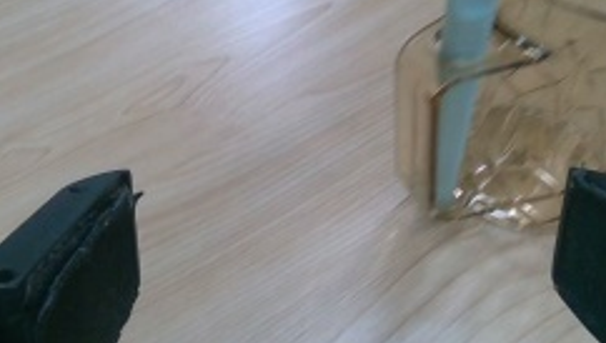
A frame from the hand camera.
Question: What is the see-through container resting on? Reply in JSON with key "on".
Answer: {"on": "wood-grain surface"}

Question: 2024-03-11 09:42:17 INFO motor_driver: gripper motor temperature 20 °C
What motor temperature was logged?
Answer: The logged gripper motor temperature was 20 °C.

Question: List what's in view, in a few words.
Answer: Amber transparent container, light blue stick, gripper fingers, wood-grain surface

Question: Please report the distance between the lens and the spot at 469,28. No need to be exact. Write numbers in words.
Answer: Fourteen centimetres

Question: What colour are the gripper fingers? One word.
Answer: Black

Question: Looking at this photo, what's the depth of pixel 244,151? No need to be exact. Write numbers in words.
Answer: Twenty-four centimetres

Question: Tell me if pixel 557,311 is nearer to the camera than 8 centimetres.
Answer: No

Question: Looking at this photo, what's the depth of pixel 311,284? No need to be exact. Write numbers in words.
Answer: Twenty centimetres

